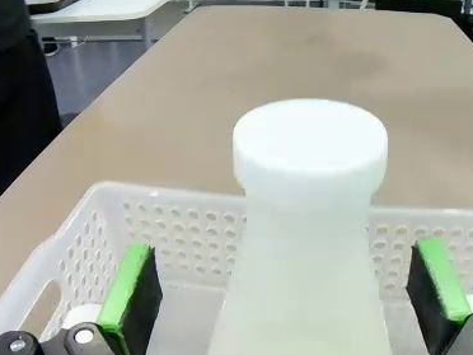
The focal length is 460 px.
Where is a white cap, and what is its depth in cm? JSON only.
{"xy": [317, 152], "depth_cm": 13.9}
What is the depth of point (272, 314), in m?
0.154
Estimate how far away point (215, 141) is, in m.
0.488
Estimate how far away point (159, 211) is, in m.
0.287
